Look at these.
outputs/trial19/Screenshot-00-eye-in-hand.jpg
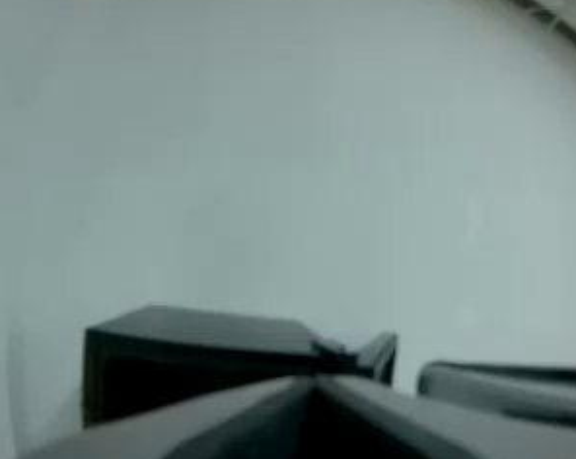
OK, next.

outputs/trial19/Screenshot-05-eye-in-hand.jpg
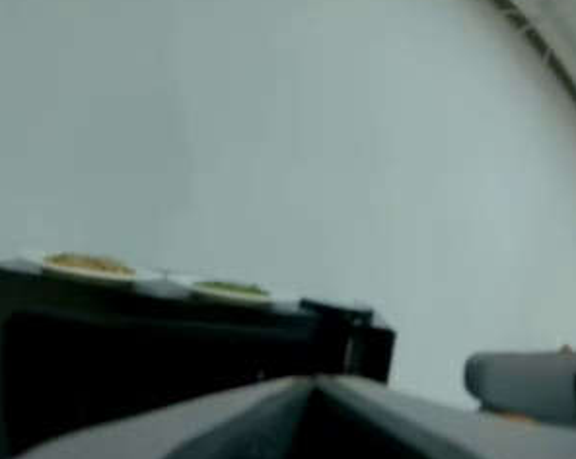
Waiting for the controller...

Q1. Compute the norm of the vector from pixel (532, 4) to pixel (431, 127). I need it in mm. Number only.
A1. 1301

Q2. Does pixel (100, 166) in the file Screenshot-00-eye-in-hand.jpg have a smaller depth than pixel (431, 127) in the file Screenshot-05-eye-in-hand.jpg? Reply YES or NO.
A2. YES

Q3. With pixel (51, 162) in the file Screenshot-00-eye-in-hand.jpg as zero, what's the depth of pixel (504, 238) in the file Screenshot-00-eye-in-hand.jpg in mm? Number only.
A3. 183

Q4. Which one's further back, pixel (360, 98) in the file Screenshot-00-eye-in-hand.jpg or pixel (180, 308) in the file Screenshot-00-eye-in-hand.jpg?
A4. pixel (360, 98) in the file Screenshot-00-eye-in-hand.jpg

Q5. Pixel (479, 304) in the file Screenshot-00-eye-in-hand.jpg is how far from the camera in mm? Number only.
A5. 813

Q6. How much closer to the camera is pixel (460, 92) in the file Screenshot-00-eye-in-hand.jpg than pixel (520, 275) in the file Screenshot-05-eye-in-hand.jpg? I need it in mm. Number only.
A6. 137

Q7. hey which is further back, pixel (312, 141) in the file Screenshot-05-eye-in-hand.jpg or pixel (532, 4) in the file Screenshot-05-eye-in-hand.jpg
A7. pixel (532, 4) in the file Screenshot-05-eye-in-hand.jpg

